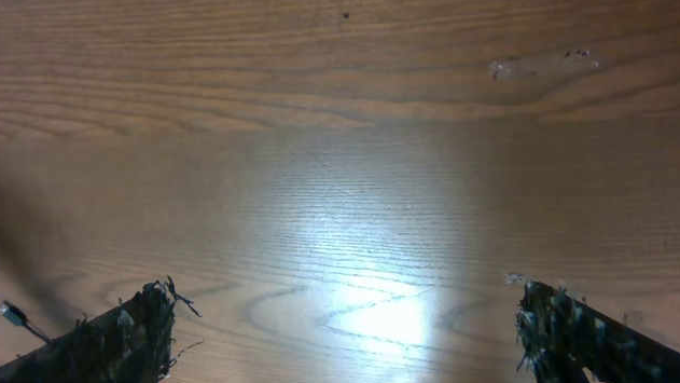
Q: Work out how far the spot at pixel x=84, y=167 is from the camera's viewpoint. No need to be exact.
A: Approx. 41 cm
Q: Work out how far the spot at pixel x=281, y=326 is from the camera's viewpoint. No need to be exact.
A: Approx. 42 cm
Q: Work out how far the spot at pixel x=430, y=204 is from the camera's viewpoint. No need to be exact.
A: Approx. 34 cm
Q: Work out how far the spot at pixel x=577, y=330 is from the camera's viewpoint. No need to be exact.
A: Approx. 7 cm
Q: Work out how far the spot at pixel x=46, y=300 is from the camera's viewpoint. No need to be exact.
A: Approx. 49 cm
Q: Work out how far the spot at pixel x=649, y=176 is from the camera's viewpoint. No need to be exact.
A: Approx. 29 cm
